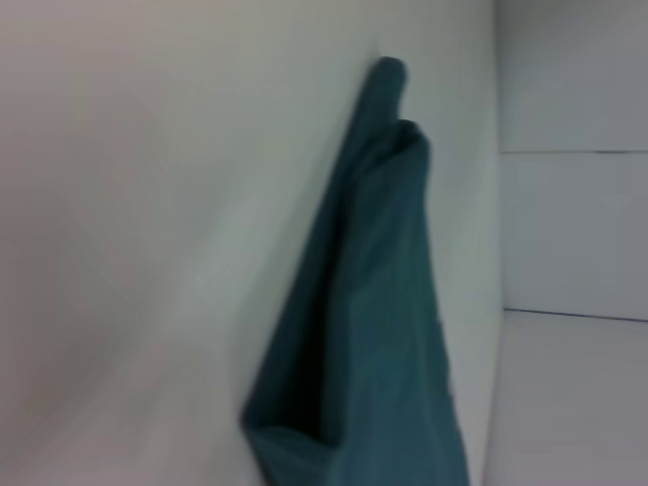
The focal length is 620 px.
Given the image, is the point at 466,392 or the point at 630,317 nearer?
the point at 466,392

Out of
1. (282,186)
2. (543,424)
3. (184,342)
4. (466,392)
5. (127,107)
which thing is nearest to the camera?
(127,107)

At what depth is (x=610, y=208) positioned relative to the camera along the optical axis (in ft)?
3.436

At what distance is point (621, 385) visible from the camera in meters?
1.108

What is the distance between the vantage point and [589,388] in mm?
1118

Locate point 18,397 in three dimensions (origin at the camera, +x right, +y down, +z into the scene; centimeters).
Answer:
(-5.9, 3.0, 12.3)

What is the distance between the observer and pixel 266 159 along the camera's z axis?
224 mm

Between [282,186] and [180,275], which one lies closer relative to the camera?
[180,275]

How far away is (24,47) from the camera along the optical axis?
4.80 inches

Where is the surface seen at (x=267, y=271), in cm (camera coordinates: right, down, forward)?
(-1.8, 0.9, 22.8)

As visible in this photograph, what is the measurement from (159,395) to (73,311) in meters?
0.042

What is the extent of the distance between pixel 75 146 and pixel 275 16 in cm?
11.8

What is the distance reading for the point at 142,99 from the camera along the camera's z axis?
15.7cm

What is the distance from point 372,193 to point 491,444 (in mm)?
904

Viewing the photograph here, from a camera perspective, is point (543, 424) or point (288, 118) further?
point (543, 424)

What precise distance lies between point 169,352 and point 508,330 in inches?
46.06

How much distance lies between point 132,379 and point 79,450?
22mm

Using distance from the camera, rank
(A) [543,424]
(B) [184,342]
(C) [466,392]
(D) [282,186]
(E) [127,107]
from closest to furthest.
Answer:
(E) [127,107]
(B) [184,342]
(D) [282,186]
(C) [466,392]
(A) [543,424]

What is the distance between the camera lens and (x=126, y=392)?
15.4cm

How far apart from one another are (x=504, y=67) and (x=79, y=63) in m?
0.911

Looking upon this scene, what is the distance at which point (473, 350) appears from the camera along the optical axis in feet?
2.815

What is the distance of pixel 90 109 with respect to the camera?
0.458 feet

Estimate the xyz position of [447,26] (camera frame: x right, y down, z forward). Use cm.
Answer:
(11.7, -20.0, 56.1)
